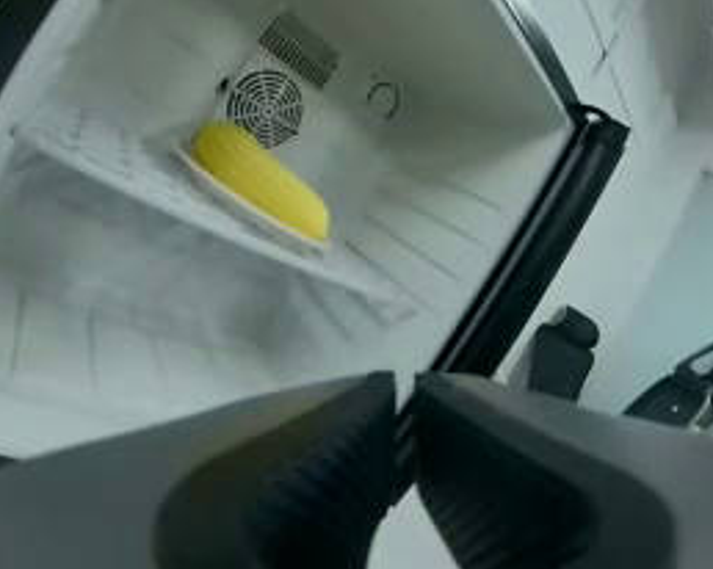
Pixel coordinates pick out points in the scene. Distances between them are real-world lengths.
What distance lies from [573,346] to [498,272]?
211.9cm

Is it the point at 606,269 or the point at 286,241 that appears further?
the point at 606,269

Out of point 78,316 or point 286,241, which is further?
point 78,316

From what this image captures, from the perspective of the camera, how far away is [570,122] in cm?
34.4

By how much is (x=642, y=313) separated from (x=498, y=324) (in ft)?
8.64

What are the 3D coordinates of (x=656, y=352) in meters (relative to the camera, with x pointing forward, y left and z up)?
(2.304, -1.854, -0.523)

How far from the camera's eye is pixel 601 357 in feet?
8.26

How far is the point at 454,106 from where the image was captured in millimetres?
439

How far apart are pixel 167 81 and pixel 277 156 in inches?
5.37

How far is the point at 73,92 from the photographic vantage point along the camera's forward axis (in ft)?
0.97

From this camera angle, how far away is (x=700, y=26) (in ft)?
5.89

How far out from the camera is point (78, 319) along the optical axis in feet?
1.14

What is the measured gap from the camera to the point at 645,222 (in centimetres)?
236.8

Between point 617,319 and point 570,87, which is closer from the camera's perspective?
point 570,87

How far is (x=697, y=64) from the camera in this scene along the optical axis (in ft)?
6.68

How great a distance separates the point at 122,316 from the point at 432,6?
1.315 ft

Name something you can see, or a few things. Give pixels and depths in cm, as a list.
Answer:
- corn (261, 180): 30.0 cm

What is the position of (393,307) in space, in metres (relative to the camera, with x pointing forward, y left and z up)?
(0.435, -0.038, -0.025)
